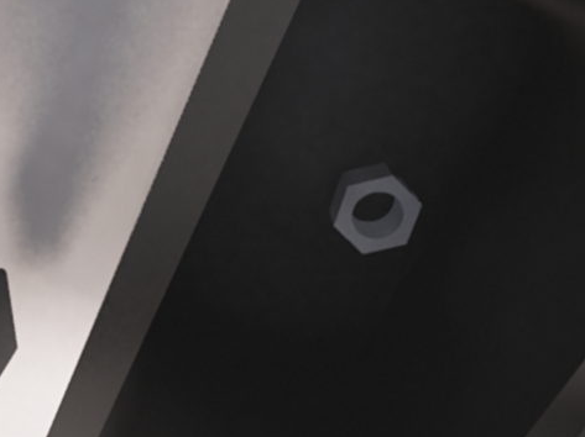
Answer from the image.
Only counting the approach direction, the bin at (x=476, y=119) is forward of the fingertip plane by 6 mm.
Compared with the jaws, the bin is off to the right.
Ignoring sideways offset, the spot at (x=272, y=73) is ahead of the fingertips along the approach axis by 5 mm.
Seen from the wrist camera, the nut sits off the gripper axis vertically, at 19 mm up.
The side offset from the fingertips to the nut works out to 28 mm to the right.
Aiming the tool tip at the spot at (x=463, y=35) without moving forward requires 42 mm to the right and 60 mm up.
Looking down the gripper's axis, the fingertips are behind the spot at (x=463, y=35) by 5 mm.
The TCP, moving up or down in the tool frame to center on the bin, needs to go 42 mm up.
